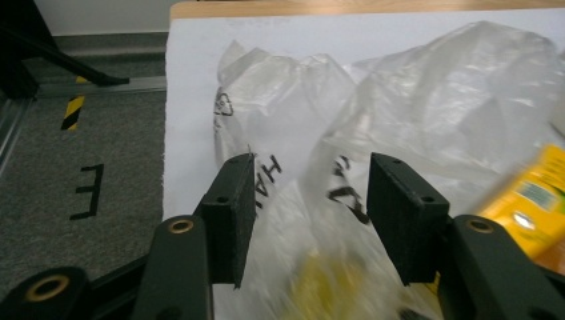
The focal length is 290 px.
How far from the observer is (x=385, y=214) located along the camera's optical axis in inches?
3.57

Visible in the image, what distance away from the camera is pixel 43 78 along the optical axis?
1.196 metres

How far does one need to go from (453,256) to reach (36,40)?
139.7 cm

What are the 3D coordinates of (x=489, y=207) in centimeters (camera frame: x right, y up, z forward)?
(7.2, -1.6, 10.0)

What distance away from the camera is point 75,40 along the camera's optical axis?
1.270 meters

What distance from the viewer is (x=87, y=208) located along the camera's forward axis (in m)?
0.868

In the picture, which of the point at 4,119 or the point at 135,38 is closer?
the point at 4,119

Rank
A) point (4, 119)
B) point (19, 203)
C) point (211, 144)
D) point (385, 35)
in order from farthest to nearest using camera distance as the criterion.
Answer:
point (4, 119) → point (19, 203) → point (385, 35) → point (211, 144)

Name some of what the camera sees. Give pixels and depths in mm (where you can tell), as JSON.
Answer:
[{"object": "bag", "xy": [400, 120]}, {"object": "yellow box", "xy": [532, 200], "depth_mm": 99}]

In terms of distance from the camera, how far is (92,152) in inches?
39.11

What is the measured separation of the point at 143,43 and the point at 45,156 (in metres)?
0.673

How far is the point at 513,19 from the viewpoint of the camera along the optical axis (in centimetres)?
46.0

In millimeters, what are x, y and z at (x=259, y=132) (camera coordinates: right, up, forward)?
(-16, 19, 196)

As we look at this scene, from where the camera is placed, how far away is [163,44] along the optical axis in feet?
4.483

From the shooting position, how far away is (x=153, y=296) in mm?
48

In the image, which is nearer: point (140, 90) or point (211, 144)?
point (211, 144)

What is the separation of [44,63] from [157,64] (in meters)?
0.476

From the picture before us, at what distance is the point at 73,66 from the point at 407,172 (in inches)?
53.55
